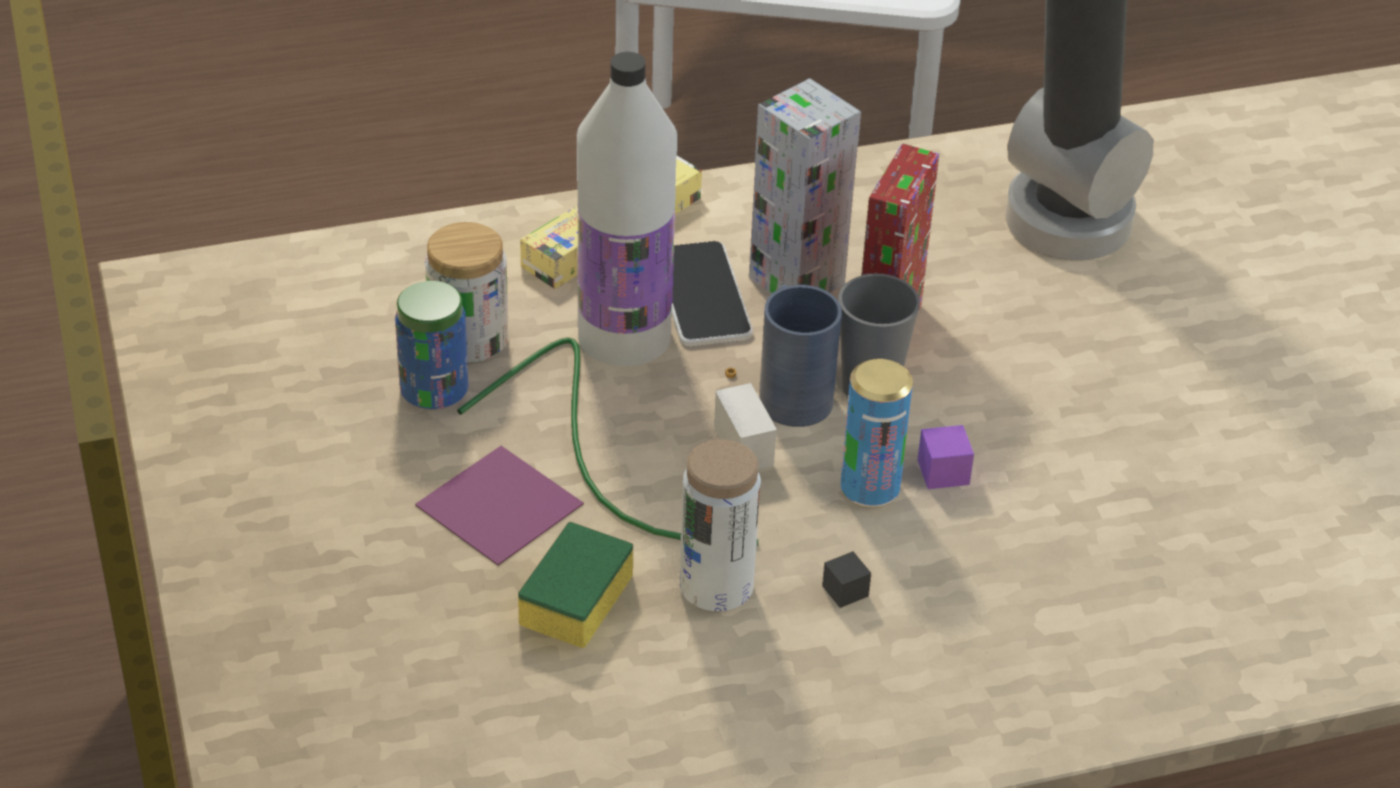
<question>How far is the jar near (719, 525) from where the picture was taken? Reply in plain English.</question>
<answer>The scene depth at the jar near (719, 525) is 2.00 m.</answer>
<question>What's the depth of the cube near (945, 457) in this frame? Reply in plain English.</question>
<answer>Judging by eye, the cube near (945, 457) is 2.16 m from the camera.</answer>
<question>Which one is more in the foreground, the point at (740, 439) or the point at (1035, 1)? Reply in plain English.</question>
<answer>Weighing the point at (740, 439) against the point at (1035, 1) for camera distance, the nearer is the point at (740, 439).</answer>
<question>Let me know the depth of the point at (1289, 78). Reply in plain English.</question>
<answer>The picture puts the point at (1289, 78) at a depth of 3.74 m.</answer>
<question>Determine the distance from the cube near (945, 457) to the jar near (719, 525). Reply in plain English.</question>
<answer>distance from the cube near (945, 457) to the jar near (719, 525) is roughly 0.27 m</answer>
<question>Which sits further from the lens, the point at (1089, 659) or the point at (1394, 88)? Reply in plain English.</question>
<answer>In this photo, of the point at (1394, 88) and the point at (1089, 659), the more distant one is the point at (1394, 88).</answer>
